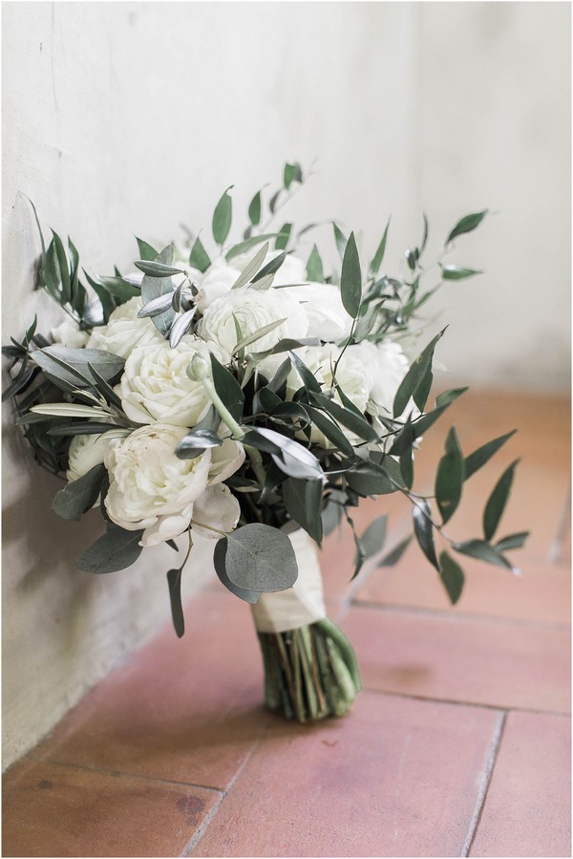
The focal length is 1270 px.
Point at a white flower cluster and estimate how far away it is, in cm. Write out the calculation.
Position in the image: (187, 401)
Opposite edges: (70, 479), (339, 301)
Apparent span = sqrt((339 - 70)**2 + (479 - 301)**2) = 323 px
True span ~ 22.0 cm
Distance = focal length * true span / apparent span = 1270 * 22.0 / 323 = 86.5 cm
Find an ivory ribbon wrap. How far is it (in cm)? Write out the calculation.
Position in the image: (297, 595)
Opposite edges: (276, 632), (315, 544)
Apparent span = sqrt((315 - 276)**2 + (632 - 544)**2) = 96 px
True span ~ 7.6 cm
Distance = focal length * true span / apparent span = 1270 * 7.6 / 96 = 100.5 cm
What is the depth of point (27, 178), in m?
0.935
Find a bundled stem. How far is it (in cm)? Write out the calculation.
Position in the image: (309, 672)
Opposite edges: (258, 633), (350, 706)
Apparent span = sqrt((350 - 258)**2 + (706 - 633)**2) = 117 px
True span ~ 9.6 cm
Distance = focal length * true span / apparent span = 1270 * 9.6 / 117 = 104.2 cm
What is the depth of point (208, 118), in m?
1.209
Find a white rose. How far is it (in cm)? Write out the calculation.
Position in the image: (154, 483)
Opposite edges: (153, 425), (155, 544)
Apparent span = sqrt((155 - 153)**2 + (544 - 425)**2) = 119 px
True span ~ 7.9 cm
Distance = focal length * true span / apparent span = 1270 * 7.9 / 119 = 84.3 cm
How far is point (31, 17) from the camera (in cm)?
92.9
